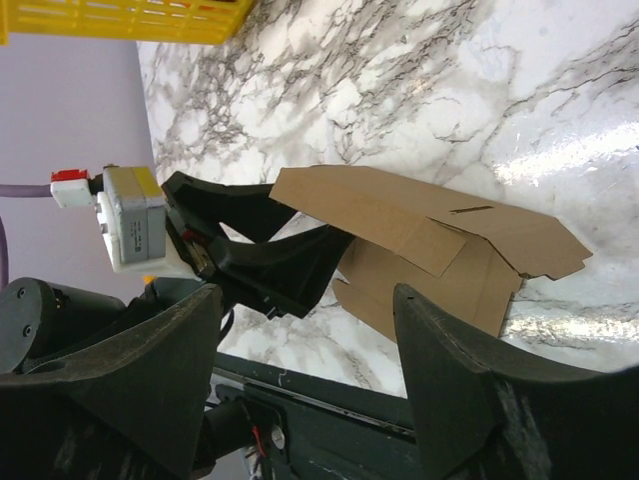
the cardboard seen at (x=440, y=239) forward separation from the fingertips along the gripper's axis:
3.1 cm
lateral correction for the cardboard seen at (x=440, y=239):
right: 5.9 cm
